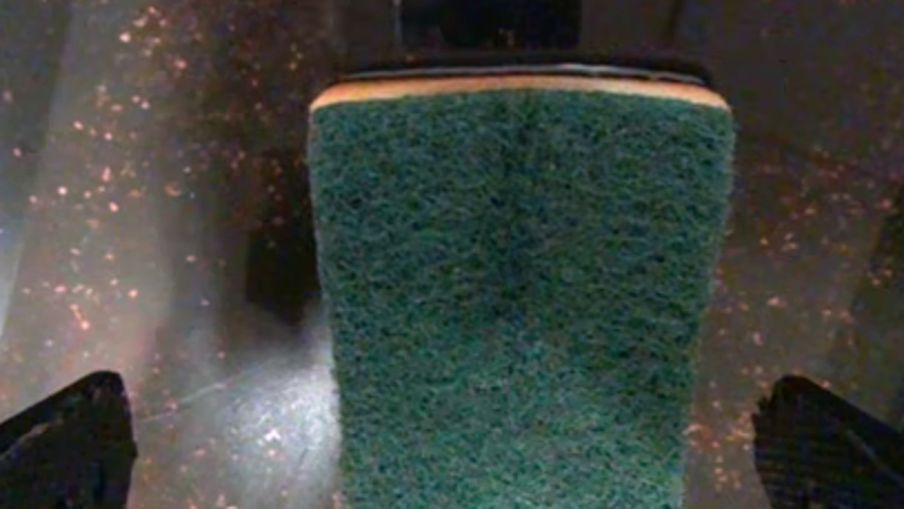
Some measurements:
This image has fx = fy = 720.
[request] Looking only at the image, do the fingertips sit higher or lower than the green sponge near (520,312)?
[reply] lower
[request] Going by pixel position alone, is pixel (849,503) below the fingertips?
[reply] yes
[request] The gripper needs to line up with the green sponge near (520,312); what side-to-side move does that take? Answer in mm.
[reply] right 11 mm
